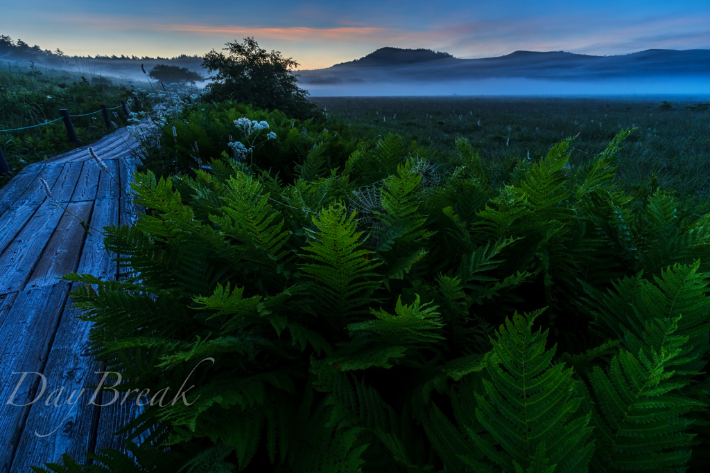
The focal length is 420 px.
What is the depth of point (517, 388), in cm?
115.2
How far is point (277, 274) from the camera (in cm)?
163.4
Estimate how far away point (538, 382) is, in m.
1.138
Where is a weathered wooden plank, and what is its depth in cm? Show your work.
Position in the image: (62, 246)
Endpoints: (39, 287), (88, 201)
Span in pixels = sqrt((88 - 39)^2 + (287 - 201)^2) = 99 px
True span: about 82.0 cm
Depth = focal length * true span / span in pixels = 420 * 82.0 / 99 = 347.9 cm
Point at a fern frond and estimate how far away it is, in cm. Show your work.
Position in the image: (339, 262)
Endpoints: (328, 208), (351, 313)
Span in pixels = sqrt((351 - 328)^2 + (313 - 208)^2) = 107 px
True span: about 37.1 cm
Depth = focal length * true span / span in pixels = 420 * 37.1 / 107 = 145.6 cm
